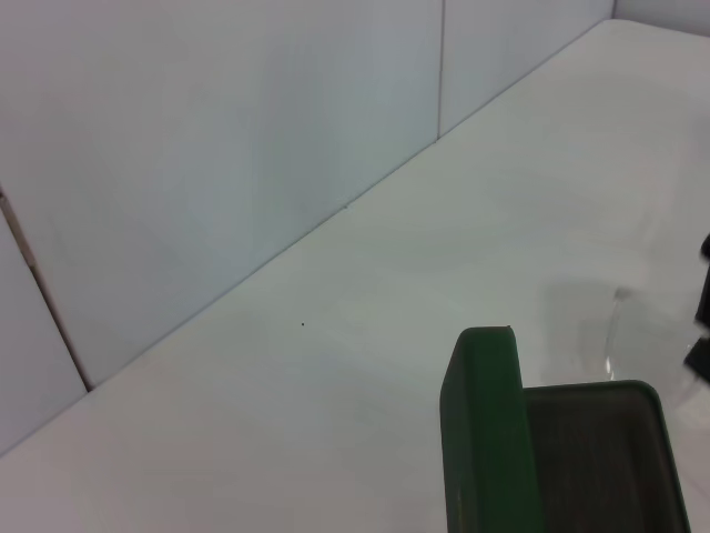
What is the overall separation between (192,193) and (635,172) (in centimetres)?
39.3

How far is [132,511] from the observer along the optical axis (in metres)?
0.384

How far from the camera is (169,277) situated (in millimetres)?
463

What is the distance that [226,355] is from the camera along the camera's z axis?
46.8cm

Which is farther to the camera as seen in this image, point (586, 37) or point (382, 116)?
point (586, 37)

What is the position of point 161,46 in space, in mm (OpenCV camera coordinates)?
(-104, -125, 381)

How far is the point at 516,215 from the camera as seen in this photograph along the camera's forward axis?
569 mm

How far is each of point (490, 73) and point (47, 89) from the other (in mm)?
474

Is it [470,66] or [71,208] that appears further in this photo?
[470,66]

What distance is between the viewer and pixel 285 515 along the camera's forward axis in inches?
14.77

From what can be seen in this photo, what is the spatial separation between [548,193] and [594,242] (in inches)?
2.84

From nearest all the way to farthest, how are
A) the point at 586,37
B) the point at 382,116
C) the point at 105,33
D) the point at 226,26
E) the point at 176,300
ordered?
the point at 105,33
the point at 226,26
the point at 176,300
the point at 382,116
the point at 586,37

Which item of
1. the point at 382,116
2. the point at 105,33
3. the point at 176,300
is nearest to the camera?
the point at 105,33

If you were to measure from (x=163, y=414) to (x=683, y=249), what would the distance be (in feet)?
1.315

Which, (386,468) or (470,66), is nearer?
(386,468)

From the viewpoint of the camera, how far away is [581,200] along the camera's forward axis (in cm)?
58.0

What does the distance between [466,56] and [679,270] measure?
0.279 metres

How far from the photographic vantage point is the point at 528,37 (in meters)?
0.724

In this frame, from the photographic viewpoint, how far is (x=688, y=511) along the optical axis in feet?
1.188

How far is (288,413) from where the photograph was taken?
428mm

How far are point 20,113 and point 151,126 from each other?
0.253ft

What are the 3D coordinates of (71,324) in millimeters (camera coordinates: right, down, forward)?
(-169, 34, 417)

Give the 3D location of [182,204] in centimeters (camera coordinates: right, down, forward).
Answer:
(-10.8, -4.3, 44.4)
